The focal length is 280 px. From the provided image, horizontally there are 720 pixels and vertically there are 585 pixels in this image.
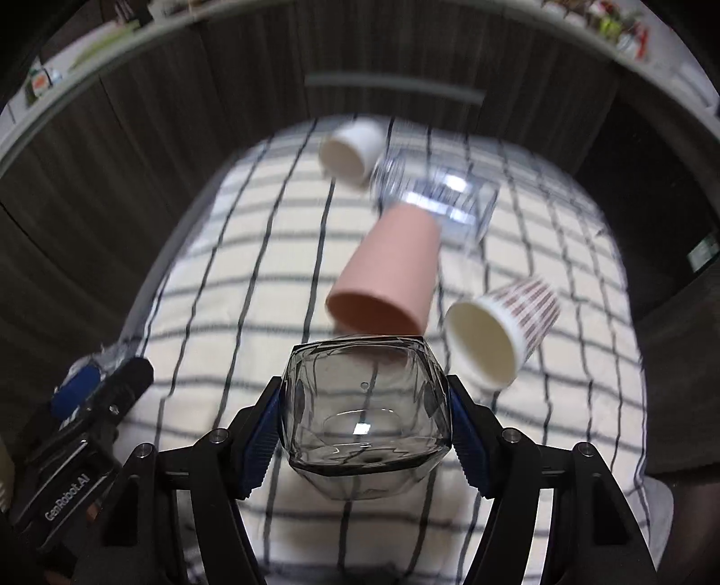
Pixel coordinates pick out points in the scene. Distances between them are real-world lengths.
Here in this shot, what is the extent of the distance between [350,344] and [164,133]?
1005 mm

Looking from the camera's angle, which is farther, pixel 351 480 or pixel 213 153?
pixel 213 153

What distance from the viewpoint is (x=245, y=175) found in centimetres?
33.6

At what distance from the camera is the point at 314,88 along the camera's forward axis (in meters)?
0.721

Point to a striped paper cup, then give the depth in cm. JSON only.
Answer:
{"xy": [502, 330], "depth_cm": 16.4}

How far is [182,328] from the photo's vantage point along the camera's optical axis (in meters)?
0.234

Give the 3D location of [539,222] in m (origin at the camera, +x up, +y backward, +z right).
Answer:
(0.114, -0.299, 0.229)

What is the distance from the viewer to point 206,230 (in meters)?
0.291

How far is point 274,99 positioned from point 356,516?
1.154 m

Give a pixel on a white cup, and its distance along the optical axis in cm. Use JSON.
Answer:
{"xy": [351, 146], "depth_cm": 26.5}

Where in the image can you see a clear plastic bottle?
(438,202)

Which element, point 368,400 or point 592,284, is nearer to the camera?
point 368,400

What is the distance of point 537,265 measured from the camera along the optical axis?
26.9cm

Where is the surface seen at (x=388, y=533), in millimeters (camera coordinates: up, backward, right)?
(-170, -161, 19)

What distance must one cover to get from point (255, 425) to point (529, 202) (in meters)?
0.399

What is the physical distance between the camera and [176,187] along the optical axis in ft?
2.498

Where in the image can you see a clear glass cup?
[365, 411]

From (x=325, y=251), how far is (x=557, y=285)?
0.847ft

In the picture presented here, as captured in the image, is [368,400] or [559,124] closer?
[368,400]

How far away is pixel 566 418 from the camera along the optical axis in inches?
7.67

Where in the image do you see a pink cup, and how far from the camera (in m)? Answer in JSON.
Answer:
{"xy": [386, 275], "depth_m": 0.179}

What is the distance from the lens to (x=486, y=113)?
0.674 metres
